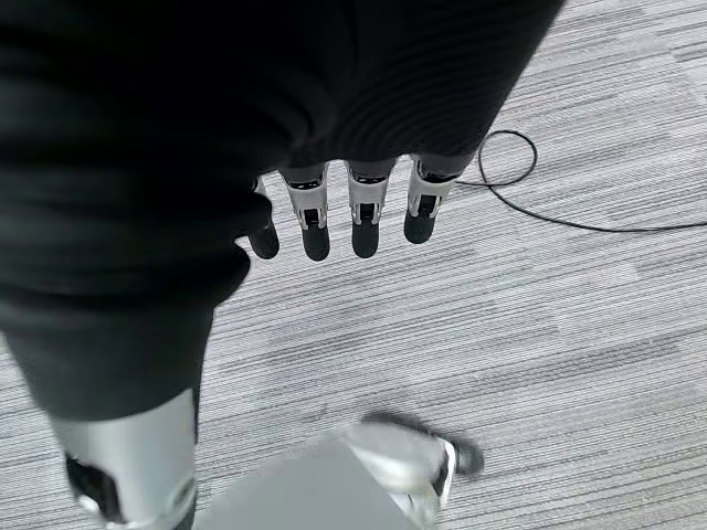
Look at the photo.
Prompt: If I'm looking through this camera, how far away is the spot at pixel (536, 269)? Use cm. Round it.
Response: 61 centimetres

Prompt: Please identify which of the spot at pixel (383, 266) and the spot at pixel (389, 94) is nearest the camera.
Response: The spot at pixel (389, 94)

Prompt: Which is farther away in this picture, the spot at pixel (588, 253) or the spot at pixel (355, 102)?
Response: The spot at pixel (588, 253)

